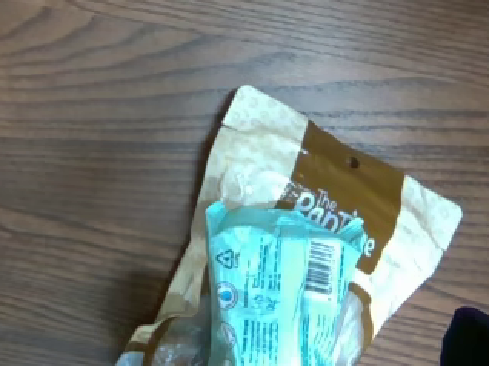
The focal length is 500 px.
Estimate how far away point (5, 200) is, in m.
0.297
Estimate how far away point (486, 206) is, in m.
0.297
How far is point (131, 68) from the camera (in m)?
0.296
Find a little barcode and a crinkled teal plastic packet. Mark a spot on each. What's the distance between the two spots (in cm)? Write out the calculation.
Little barcode: at (323, 251), depth ≈ 24.4 cm
Crinkled teal plastic packet: at (282, 262), depth ≈ 24.3 cm
Difference across the image ≈ 2.1 cm
Depth difference = 24.4 − 24.3 = 0.1 cm
Total distance = √(difference across the image² + depth difference²) = √(2.1² + 0.1²) = 2.1 cm
